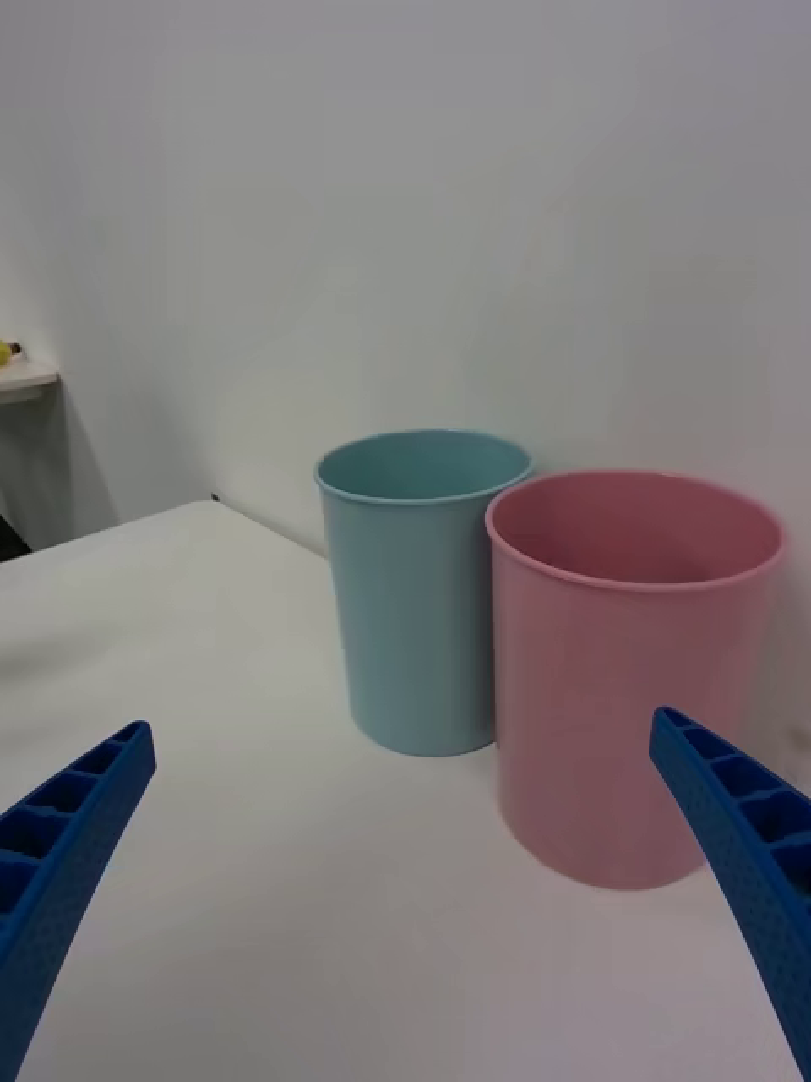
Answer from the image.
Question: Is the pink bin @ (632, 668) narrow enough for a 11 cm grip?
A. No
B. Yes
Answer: A

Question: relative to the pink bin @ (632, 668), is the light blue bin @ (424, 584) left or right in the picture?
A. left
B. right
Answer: A

